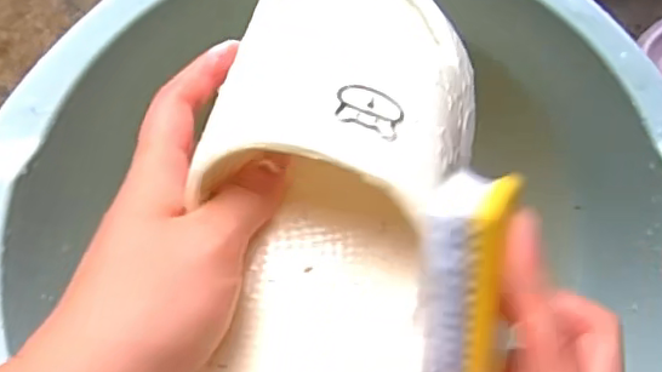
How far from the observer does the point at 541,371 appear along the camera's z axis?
0.717 feet

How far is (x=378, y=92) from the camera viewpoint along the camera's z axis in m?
0.25

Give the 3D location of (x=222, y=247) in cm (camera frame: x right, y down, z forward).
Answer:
(-3.5, 2.0, 24.1)

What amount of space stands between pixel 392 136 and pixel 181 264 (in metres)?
0.08

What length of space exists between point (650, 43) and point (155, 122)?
0.35 meters

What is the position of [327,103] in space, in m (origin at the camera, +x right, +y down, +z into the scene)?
(0.000, -0.029, 0.244)

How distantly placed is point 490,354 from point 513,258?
0.04 meters

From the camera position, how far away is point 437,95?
26.5 centimetres

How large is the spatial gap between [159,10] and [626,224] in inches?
11.14

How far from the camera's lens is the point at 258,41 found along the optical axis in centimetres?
28.6

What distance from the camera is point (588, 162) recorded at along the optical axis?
43.1cm

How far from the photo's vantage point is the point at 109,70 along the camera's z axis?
35.0cm

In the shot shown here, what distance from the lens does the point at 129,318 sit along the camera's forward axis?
0.23 meters

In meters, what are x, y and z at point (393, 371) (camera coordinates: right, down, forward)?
(0.024, 0.067, 0.257)

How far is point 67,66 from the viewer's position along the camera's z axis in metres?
0.35

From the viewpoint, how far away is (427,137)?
0.25 meters

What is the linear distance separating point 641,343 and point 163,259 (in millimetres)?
266
